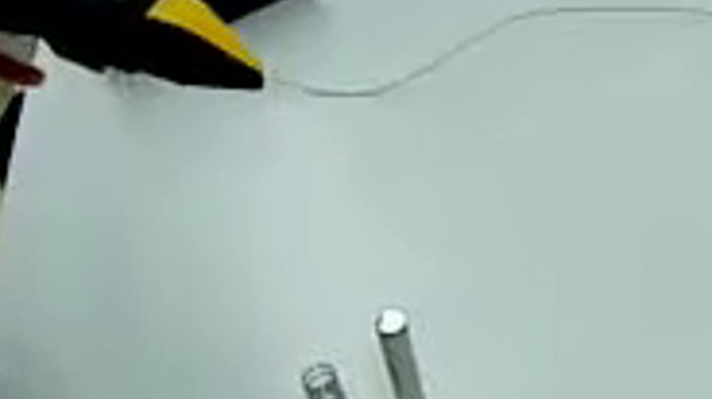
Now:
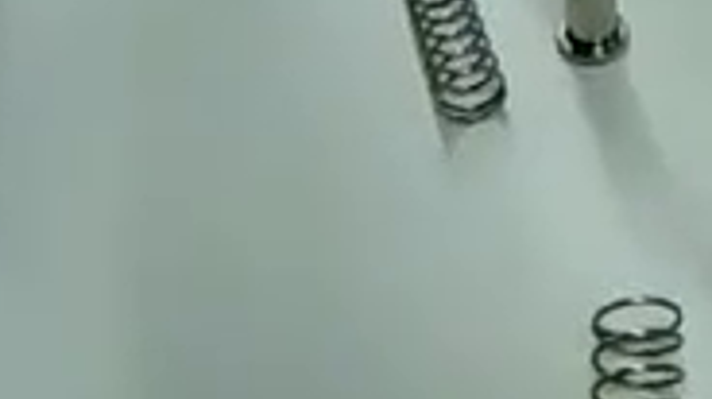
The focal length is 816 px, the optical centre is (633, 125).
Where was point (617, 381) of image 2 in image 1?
out of view
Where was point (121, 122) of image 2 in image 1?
out of view
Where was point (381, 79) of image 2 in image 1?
out of view
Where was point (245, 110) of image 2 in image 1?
out of view
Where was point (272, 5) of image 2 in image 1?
out of view
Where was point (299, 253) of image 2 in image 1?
out of view
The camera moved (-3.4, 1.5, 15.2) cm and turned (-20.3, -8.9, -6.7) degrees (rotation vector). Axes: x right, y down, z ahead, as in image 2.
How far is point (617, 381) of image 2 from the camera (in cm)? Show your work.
Match in image 1: out of view, so can't triangulate
Depth by eye ≈ 13.6 cm
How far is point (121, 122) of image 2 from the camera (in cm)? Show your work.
Match in image 1: out of view, so can't triangulate
Depth by eye ≈ 17.6 cm
